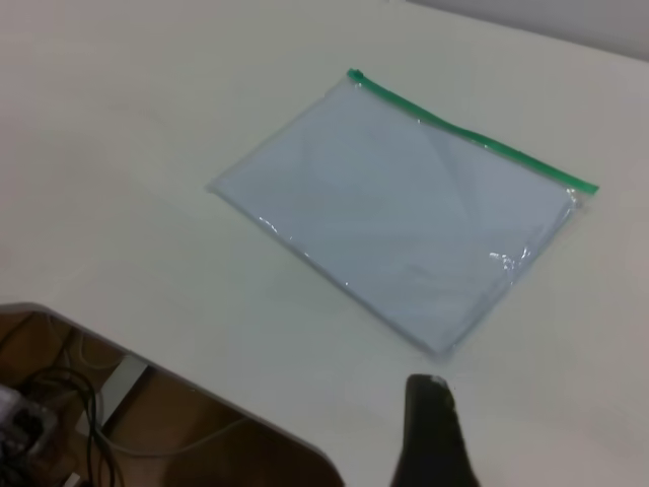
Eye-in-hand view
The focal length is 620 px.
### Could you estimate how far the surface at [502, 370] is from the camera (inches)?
Depth: 20.4 inches.

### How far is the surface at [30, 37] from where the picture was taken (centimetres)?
Its depth is about 84.8 centimetres.

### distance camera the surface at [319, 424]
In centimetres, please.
It's 50.9 centimetres away.

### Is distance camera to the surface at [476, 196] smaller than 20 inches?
no

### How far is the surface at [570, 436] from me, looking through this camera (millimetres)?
Looks like 483 millimetres.

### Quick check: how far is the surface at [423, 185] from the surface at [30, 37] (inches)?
It comes to 23.1 inches.

